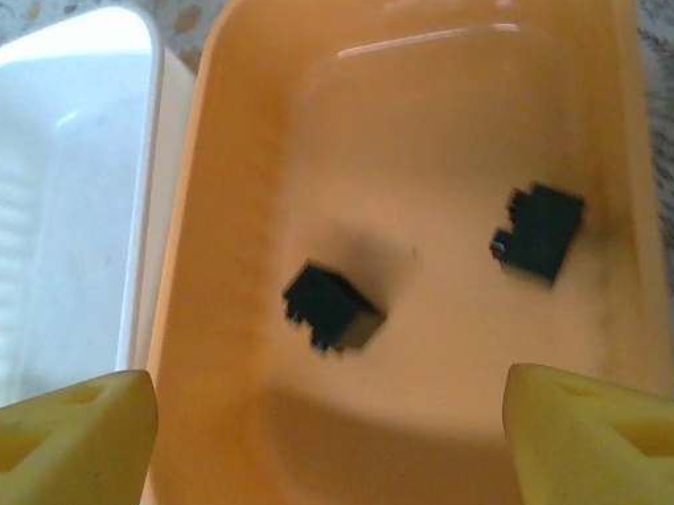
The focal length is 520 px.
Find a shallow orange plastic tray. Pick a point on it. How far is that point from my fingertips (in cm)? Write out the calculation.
Where the fingertips would meet: pixel (330, 393), depth ≈ 9.3 cm
Shallow orange plastic tray: pixel (424, 144), depth ≈ 23.7 cm
Forward = object depth − fingertip depth = 23.7 − 9.3 = 14.4 cm
Right of the fingertips ≈ 4.5 cm
Down from the fingertips ≈ -5.9 cm
Straight-line distance = √(forward² + right² + down²) = √(14.4² + 4.5² + (-5.9)²) = 16.2 cm
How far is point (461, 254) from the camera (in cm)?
21.6
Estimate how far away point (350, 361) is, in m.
0.221
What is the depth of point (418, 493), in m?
0.196
